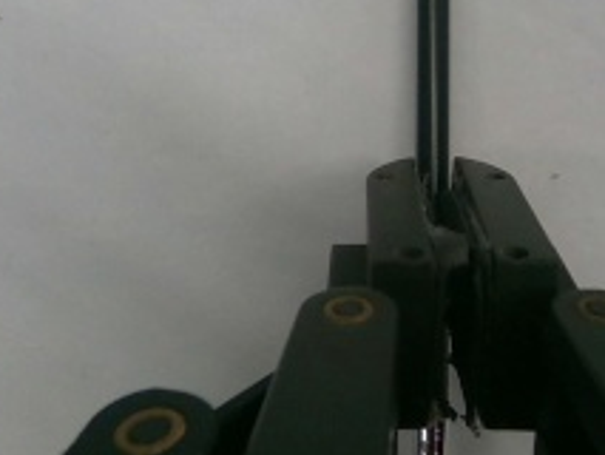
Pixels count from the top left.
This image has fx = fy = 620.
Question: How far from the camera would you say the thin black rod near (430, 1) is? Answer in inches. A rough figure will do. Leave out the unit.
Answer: 4

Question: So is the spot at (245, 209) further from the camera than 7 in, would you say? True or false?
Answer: False.

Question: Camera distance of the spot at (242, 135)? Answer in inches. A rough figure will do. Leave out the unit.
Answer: 5

